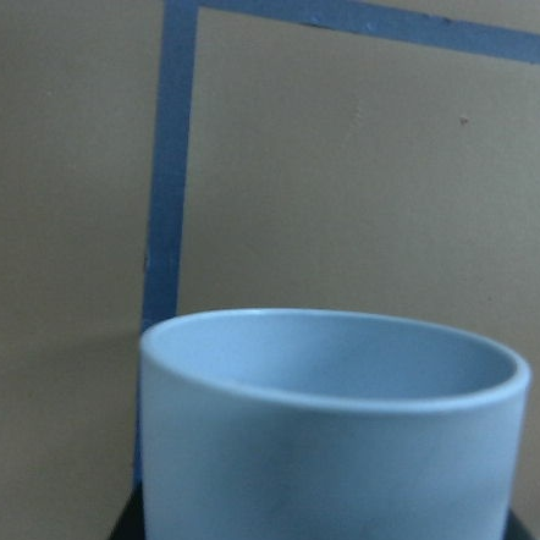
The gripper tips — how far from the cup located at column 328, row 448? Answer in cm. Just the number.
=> 7.2
